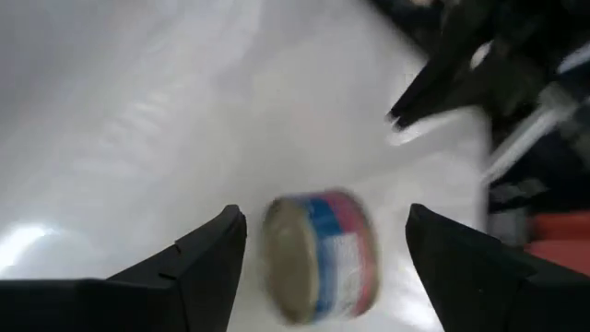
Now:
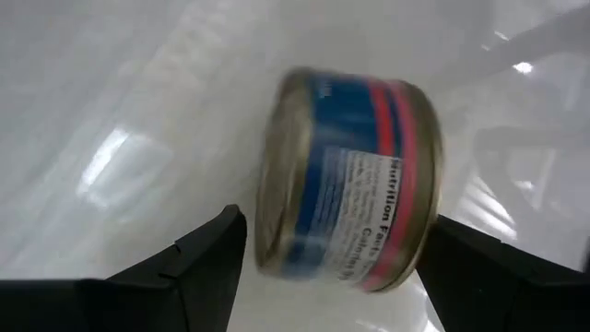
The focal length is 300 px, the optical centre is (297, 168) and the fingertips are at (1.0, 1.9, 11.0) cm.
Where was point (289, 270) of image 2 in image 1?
[316, 315]
